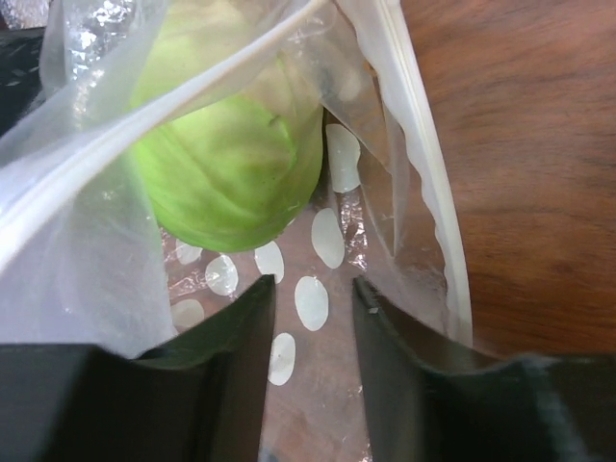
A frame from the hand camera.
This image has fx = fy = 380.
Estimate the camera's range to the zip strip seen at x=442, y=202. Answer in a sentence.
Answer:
The distance from the camera to the zip strip seen at x=442, y=202 is 13 centimeters.
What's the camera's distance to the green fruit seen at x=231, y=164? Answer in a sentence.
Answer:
In this image, the depth of the green fruit seen at x=231, y=164 is roughly 13 centimeters.
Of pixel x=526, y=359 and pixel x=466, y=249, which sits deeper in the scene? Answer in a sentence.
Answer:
Of pixel x=526, y=359 and pixel x=466, y=249, the one sitting further away is pixel x=466, y=249.
